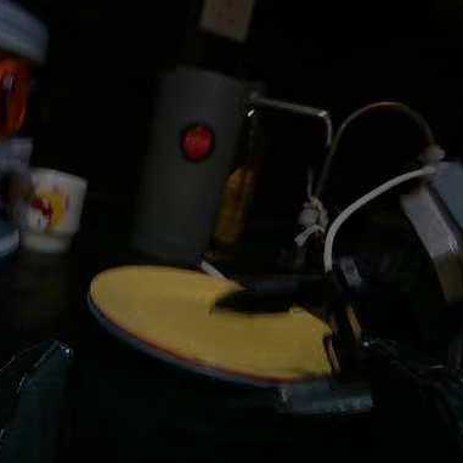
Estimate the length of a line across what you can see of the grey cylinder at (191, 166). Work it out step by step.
Real size ≈ 11.2 cm
Edges: (146, 158), (228, 173)
Size in the image = √((228 − 146)² + (173 − 158)²) = 83 px
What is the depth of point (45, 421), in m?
0.088
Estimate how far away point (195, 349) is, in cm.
35.0
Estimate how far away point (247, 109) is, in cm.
65.0
